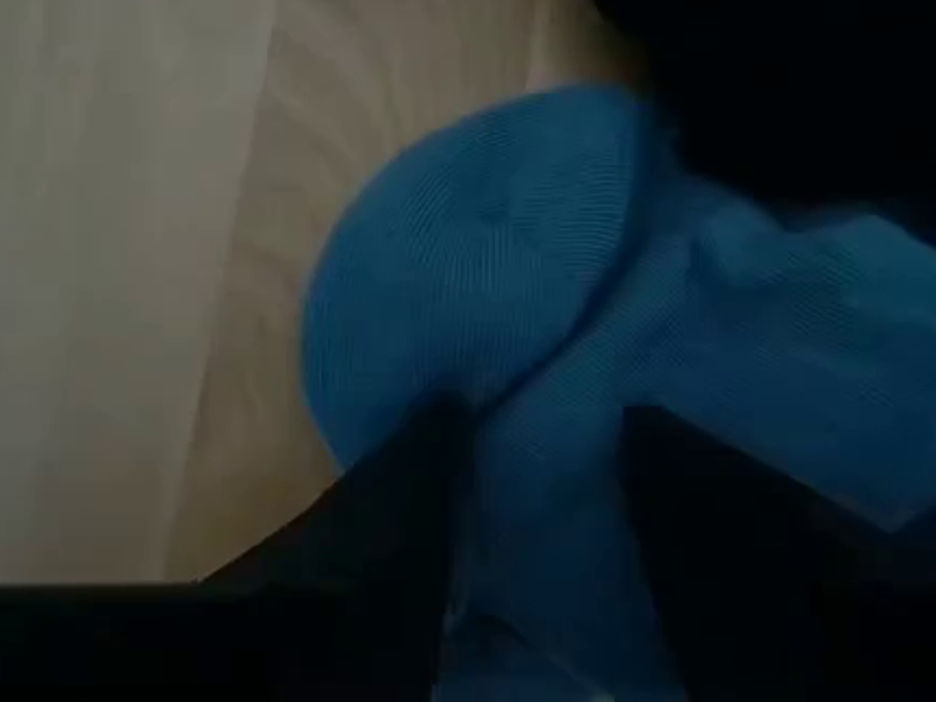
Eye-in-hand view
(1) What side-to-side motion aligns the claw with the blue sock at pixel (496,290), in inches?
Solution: Left 0.3 inches
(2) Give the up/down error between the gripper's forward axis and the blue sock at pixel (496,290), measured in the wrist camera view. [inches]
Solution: Up 1.1 inches
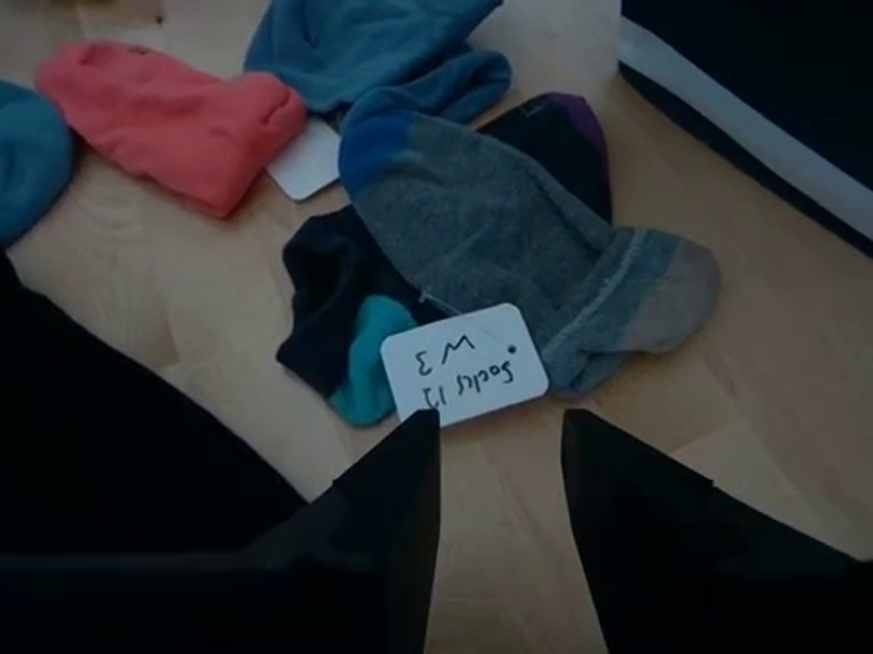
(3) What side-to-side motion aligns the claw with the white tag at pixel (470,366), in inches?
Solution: Left 0.1 inches
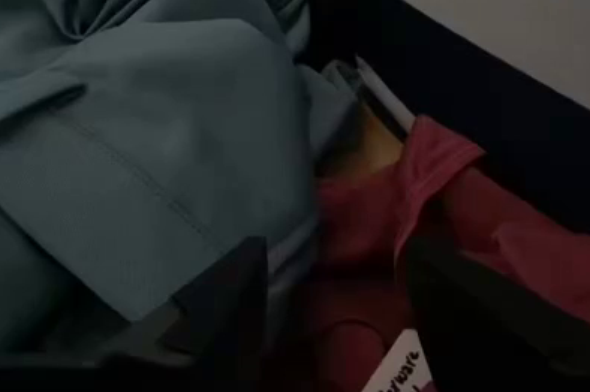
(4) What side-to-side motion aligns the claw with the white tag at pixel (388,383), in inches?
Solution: Right 1.0 inches
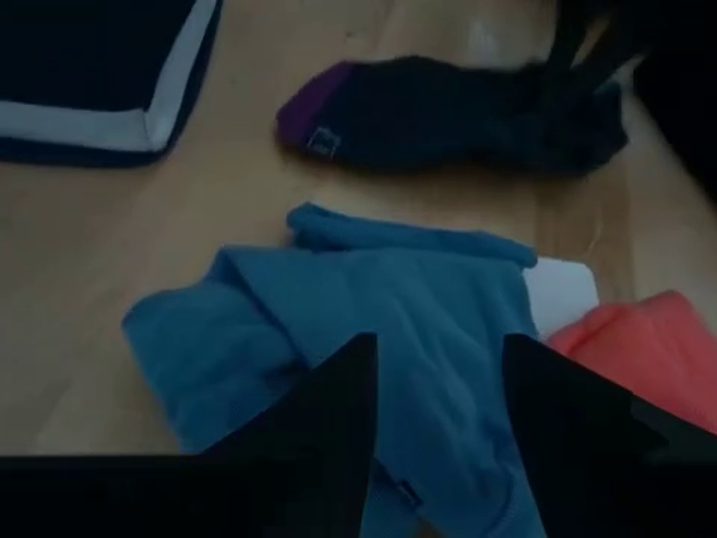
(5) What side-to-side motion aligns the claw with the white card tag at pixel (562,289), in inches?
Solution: Right 2.0 inches
